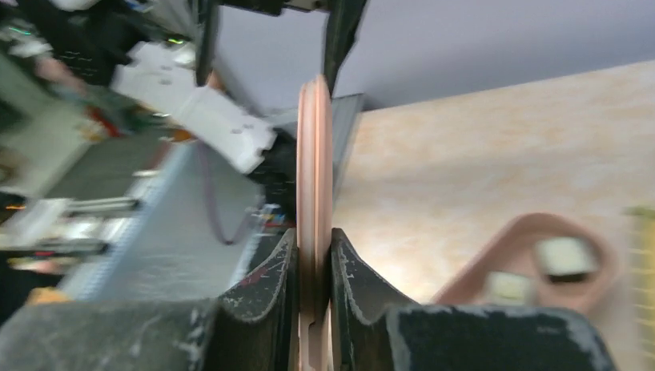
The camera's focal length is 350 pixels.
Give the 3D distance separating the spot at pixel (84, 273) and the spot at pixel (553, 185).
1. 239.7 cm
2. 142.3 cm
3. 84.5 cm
3
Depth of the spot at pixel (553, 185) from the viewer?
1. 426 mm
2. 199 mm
1
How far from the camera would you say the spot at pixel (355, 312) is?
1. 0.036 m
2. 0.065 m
2
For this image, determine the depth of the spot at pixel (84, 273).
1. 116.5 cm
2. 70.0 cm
2
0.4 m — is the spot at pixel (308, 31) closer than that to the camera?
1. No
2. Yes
1
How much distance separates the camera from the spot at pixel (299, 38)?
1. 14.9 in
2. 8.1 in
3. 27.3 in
3
